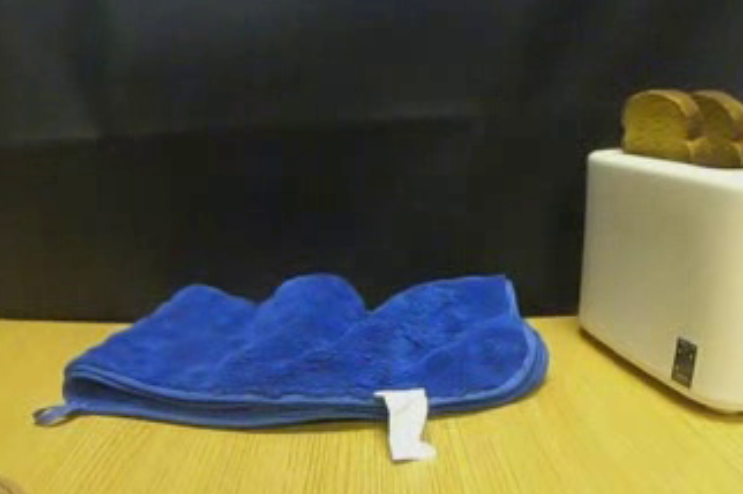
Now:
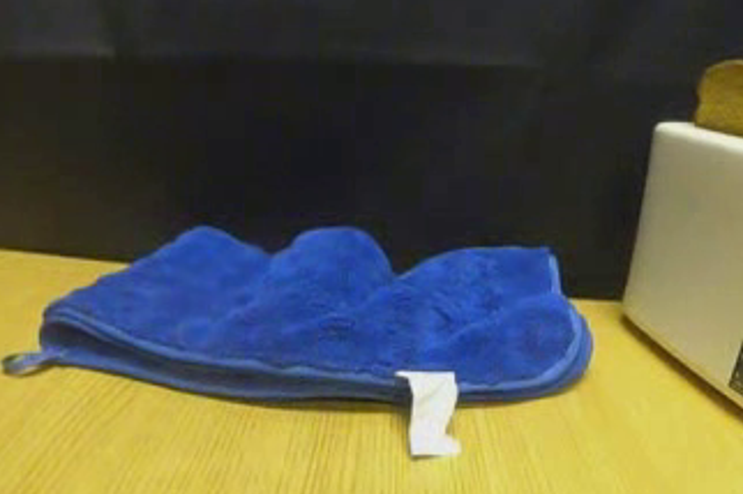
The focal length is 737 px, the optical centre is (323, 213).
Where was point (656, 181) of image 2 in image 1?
[593, 205]
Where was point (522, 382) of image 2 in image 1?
[486, 392]
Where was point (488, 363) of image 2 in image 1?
[454, 379]
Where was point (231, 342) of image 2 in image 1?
[230, 381]
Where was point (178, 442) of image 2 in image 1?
[197, 466]
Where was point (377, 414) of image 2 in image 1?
[361, 430]
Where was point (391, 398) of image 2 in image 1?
[371, 415]
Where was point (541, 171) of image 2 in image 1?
[489, 207]
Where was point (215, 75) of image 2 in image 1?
[191, 146]
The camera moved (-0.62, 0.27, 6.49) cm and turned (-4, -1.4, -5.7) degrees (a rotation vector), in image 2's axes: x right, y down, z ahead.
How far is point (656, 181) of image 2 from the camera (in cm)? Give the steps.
In image 1: (593, 205)
Lens distortion: too large to triangulate
Depth ≈ 48.4 cm
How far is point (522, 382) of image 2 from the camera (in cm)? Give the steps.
In image 1: (486, 392)
Lens distortion: too large to triangulate
Depth ≈ 37.7 cm
